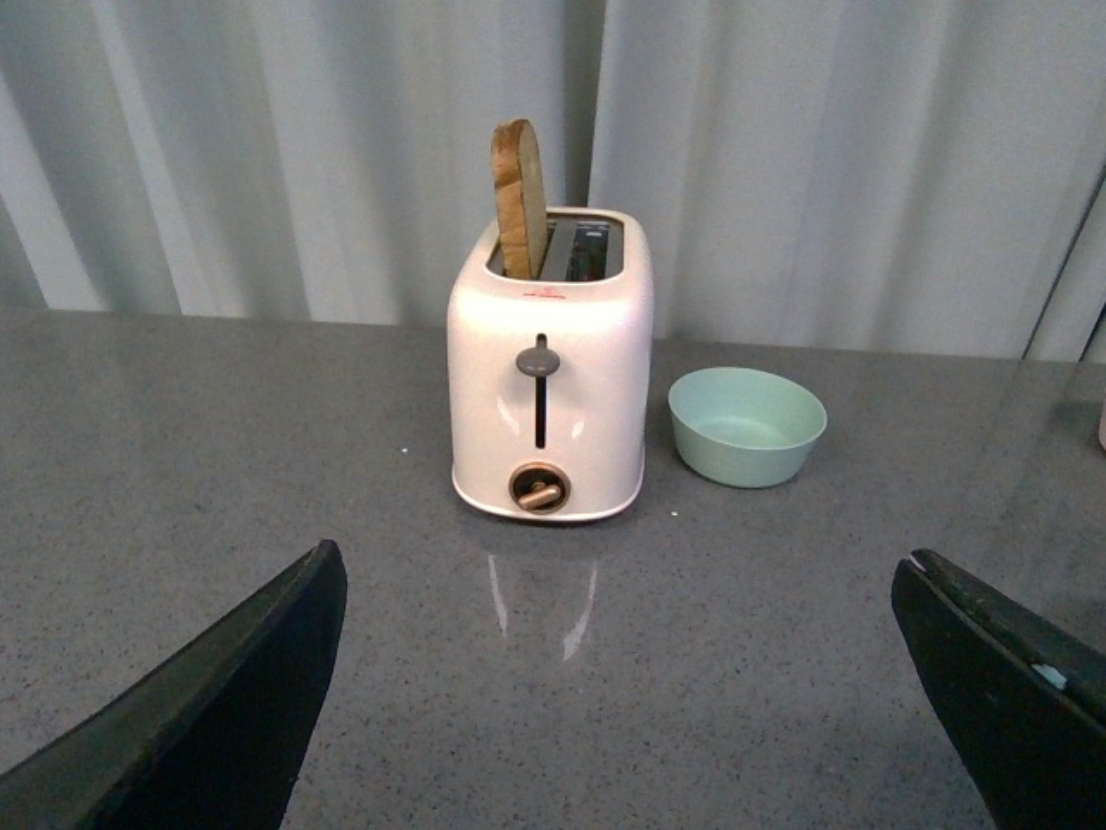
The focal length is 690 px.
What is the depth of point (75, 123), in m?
0.66
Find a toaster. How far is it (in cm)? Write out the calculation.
Pixel: (550, 350)
Opposite edges: (448, 365), (648, 365)
Span in the image = 648 - 448 = 200 px
Real span ≈ 12.2 cm
Distance = focal length · real span / span in the image = 690 · 12.2 / 200 = 42.1 cm
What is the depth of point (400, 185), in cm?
68.0
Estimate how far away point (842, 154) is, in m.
0.62
